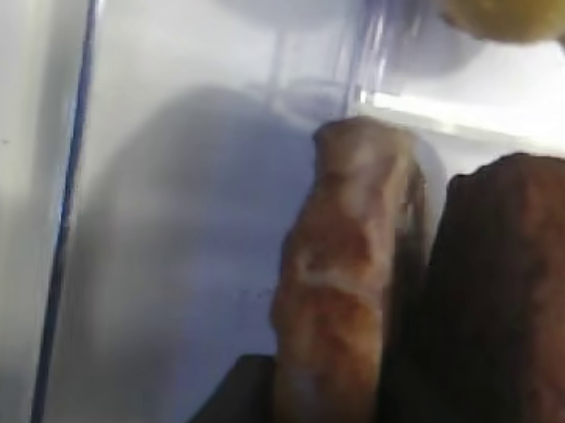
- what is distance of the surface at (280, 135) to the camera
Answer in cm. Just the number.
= 17.8
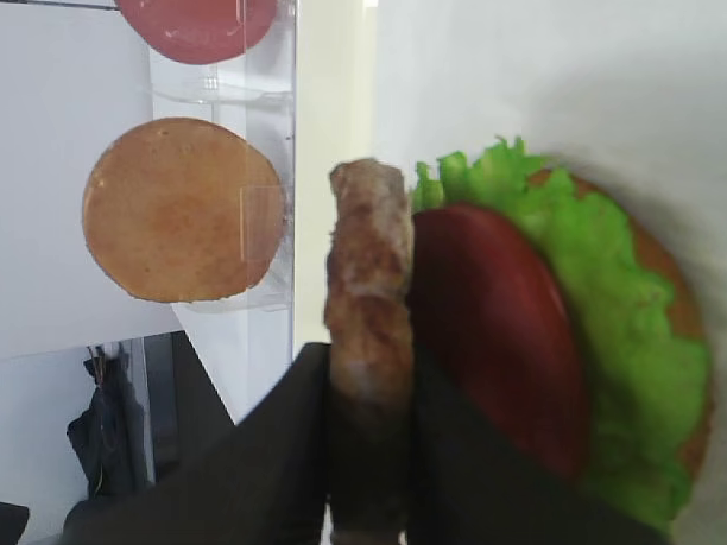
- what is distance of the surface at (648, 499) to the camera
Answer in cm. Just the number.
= 10.2
